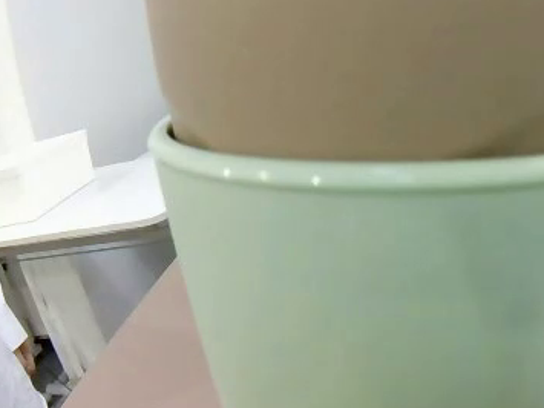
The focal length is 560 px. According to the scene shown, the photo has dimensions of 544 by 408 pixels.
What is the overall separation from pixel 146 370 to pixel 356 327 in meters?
0.529

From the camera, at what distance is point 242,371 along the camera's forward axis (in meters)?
0.076

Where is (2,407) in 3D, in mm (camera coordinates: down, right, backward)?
(259, -367, -647)

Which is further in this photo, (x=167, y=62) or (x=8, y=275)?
(x=8, y=275)

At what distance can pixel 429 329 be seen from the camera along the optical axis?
6.0cm

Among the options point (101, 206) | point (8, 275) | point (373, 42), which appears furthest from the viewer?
point (8, 275)

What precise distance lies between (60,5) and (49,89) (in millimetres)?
364

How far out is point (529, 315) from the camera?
0.190 feet

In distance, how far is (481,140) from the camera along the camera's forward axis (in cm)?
5.4

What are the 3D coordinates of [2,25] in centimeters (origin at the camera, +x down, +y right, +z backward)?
(-64.1, -99.3, -178.8)

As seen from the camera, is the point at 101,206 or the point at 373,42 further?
the point at 101,206

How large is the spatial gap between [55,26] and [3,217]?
3.354 ft

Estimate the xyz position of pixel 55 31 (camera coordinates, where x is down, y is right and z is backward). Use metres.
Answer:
(-0.679, -0.874, -2.034)

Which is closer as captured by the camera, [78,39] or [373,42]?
[373,42]

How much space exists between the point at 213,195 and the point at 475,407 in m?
0.042

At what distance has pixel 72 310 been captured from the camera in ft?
6.805

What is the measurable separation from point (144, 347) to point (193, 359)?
0.074m

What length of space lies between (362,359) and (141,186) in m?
1.366

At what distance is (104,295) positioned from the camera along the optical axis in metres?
2.164

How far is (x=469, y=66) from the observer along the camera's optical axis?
5.2 cm

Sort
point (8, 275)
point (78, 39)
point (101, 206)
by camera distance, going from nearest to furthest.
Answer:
point (101, 206) < point (78, 39) < point (8, 275)

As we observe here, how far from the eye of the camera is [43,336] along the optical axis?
256.6 cm

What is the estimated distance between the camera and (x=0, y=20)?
1785 millimetres
